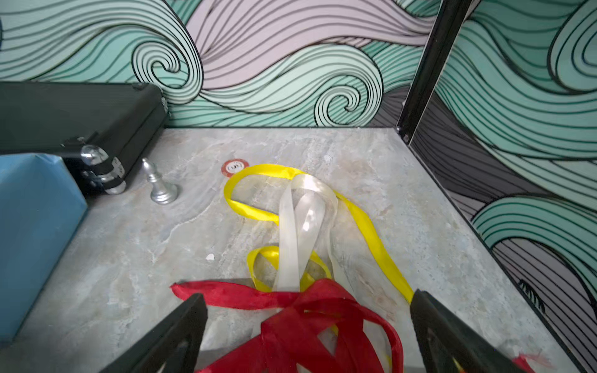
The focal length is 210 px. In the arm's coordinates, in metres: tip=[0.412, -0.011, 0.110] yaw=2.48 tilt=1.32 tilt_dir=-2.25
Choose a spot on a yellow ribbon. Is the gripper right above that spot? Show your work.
Yellow ribbon: at (372, 232)
Where the gripper would land: (294, 354)
Gap right in the picture ≈ 0.092 m
Gap up in the picture ≈ 0.121 m
Picture right, in the arm's axes = (cos(yaw), sin(yaw)) = (cos(2.48), sin(2.48)) = (-0.789, 0.614)
Picture up, in the arm's axes = (-sin(yaw), cos(yaw)) = (-0.614, -0.789)
Move = gap right · picture right + gap up · picture up = 0.092 · (-0.789, 0.614) + 0.121 · (-0.614, -0.789) = (-0.147, -0.039) m
New position = tip + move = (0.412, -0.011) + (-0.147, -0.039) = (0.265, -0.050) m
Distance to move = √((-0.147)² + (-0.039)²) = 0.152 m
Lined up (within 0.02 m)? 0.152 ≥ 0.02, so no
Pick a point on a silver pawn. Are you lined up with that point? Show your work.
Silver pawn: at (159, 185)
Where the gripper would land: (294, 354)
Gap right in the picture ≈ -0.172 m
Gap up in the picture ≈ 0.151 m
Picture right, in the arm's axes = (cos(yaw), sin(yaw)) = (cos(2.48), sin(2.48)) = (-0.789, 0.614)
Picture up, in the arm's axes = (-sin(yaw), cos(yaw)) = (-0.614, -0.789)
Move = gap right · picture right + gap up · picture up = -0.172 · (-0.789, 0.614) + 0.151 · (-0.614, -0.789) = (0.043, -0.225) m
New position = tip + move = (0.412, -0.011) + (0.043, -0.225) = (0.455, -0.236) m
Distance to move = √(0.043² + (-0.225)²) = 0.229 m
Lined up (within 0.02 m)? 0.229 ≥ 0.02, so no
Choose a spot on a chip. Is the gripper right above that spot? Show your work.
Chip: at (235, 167)
Where the gripper would land: (294, 354)
Gap right in the picture ≈ -0.102 m
Gap up in the picture ≈ 0.226 m
Picture right, in the arm's axes = (cos(yaw), sin(yaw)) = (cos(2.48), sin(2.48)) = (-0.789, 0.614)
Picture up, in the arm's axes = (-sin(yaw), cos(yaw)) = (-0.614, -0.789)
Move = gap right · picture right + gap up · picture up = -0.102 · (-0.789, 0.614) + 0.226 · (-0.614, -0.789) = (-0.058, -0.241) m
New position = tip + move = (0.412, -0.011) + (-0.058, -0.241) = (0.354, -0.252) m
Distance to move = √((-0.058)² + (-0.241)²) = 0.248 m
Lined up (within 0.02 m)? 0.248 ≥ 0.02, so no
